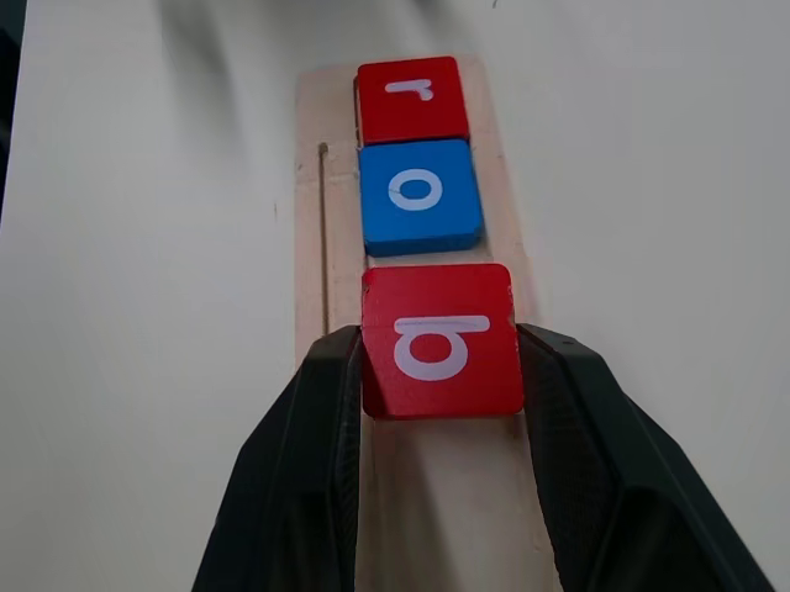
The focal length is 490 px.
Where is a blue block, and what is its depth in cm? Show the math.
Location: (421, 197)
Opposite edges: (362, 202), (477, 193)
Apparent size = √((477 - 362)² + (202 - 193)²) = 115 px
Real size ≈ 2.8 cm
Distance from the camera = focal length · real size / apparent size = 490 · 2.8 / 115 = 11.9 cm
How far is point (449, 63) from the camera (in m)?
0.131
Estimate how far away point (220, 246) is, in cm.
12.4
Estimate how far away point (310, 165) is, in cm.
12.6
